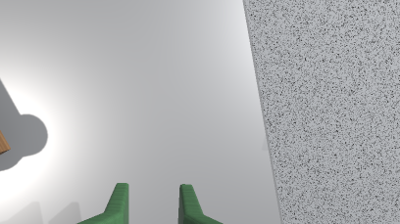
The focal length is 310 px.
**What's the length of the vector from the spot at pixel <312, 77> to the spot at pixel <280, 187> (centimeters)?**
About 33.3 centimeters, straight-line.

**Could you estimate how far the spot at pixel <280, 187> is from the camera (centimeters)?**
96.9 centimeters.

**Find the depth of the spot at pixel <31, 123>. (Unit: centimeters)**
Maybe 23.0 centimeters.

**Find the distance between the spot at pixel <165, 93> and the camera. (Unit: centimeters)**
The depth is 23.4 centimeters.

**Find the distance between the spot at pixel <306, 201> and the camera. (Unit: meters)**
I'd say 0.975 meters.

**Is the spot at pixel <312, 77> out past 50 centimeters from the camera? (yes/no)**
Yes.

